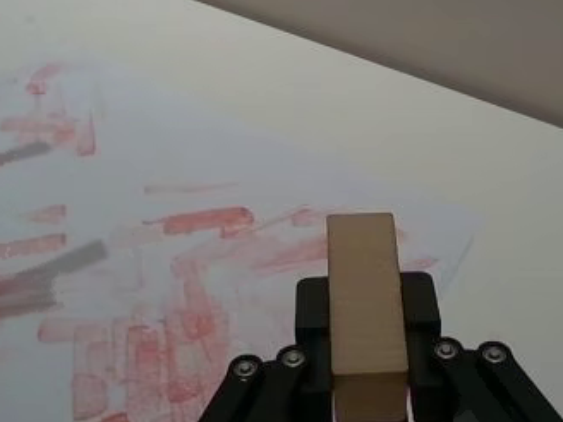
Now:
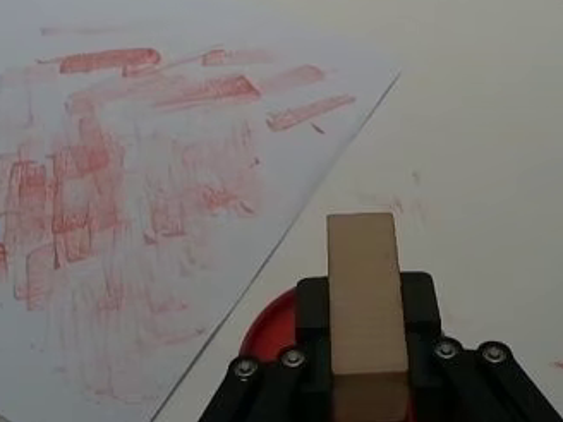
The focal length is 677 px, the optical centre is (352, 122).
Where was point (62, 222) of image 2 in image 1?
[177, 390]
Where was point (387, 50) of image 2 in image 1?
[461, 209]
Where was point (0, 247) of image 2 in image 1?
[123, 417]
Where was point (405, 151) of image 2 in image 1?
[488, 317]
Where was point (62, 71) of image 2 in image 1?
[166, 231]
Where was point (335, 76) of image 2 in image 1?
[416, 237]
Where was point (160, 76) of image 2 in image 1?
[255, 237]
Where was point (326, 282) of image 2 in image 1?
on the gripper
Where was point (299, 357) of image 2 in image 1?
on the gripper
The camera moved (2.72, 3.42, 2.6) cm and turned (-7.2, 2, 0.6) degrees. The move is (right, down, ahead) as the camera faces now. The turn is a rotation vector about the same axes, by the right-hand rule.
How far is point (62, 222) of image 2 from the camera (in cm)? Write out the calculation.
Same point in image 1: (177, 390)
Lens distortion: small
Corrected for the turn = (177, 390) rotated by (7.2, -2, -0.6) degrees = (161, 300)
Disparity in x = 161 - 62 = 99 px
Pixels from centre = 161 - 352 = -191 px
Depth = (focal length * move right - pixels from centre * move ahead) / disparity = (677 * 2.72 - (-191) * 2.6) / 99 = (1841.44 - (-496.6)) / 99 = 2338.04 / 99 = 23.6 cm
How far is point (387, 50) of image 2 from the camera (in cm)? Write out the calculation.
Same point in image 1: (461, 209)
Lens distortion: small
Corrected for the turn = (461, 209) rotated by (7.2, -2, -0.6) degrees = (437, 122)
Disparity in y = 122 - 50 = 72 px
Pixels from centre = 122 - 122 = 0 px
Depth = (focal length * move down - pixels from centre * move ahead) / disparity = (677 * 3.42 - 0 * 2.6) / 72 = (2315.34 - 0) / 72 = 2315.34 / 72 = 32.2 cm
